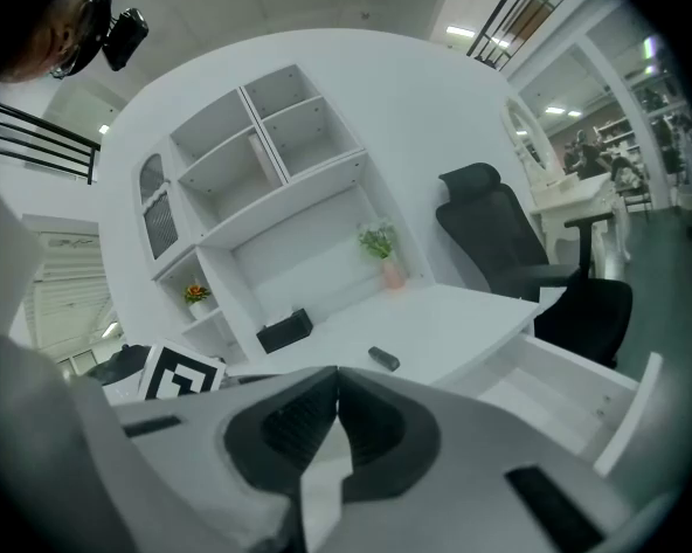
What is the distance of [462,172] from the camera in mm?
719

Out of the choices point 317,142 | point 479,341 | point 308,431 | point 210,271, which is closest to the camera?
point 308,431

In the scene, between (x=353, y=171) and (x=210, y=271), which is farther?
(x=353, y=171)

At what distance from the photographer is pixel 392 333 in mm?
394

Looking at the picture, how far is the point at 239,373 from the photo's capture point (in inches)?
21.63

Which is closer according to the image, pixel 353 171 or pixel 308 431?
pixel 308 431

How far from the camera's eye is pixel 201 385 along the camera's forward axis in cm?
10.7

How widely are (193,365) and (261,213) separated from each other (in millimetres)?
610

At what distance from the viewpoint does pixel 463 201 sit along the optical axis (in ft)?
2.339

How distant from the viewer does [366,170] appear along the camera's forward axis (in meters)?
0.621

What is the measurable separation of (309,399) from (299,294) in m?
0.742

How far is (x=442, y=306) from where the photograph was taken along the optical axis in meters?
0.398

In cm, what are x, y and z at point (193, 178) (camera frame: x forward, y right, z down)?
(55.4, -64.8, -42.8)

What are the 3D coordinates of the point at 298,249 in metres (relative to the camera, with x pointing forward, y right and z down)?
(0.782, -0.215, -0.123)

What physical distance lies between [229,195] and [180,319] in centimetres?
62.7

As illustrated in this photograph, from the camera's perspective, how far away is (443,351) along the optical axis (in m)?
0.252

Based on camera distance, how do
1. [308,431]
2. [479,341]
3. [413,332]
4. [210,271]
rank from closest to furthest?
[308,431] < [479,341] < [413,332] < [210,271]

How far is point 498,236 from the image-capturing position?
674 millimetres

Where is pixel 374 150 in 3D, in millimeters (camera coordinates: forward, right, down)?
(749, 141, -611)

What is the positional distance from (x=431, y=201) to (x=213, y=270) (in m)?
1.003

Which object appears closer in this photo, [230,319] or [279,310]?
[230,319]

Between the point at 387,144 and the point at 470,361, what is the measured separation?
0.947 m

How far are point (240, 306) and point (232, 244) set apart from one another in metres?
0.290
